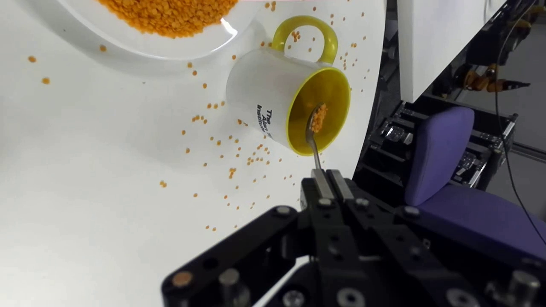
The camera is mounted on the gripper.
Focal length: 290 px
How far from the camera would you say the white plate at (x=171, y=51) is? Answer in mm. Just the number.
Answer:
232
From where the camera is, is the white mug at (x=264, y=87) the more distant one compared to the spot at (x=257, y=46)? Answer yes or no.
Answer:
No
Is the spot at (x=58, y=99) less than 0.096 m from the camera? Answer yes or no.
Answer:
No
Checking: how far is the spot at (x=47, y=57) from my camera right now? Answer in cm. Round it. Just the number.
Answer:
20
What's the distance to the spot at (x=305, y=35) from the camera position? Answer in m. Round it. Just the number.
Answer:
0.34
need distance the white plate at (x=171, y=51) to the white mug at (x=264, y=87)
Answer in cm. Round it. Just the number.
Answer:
8
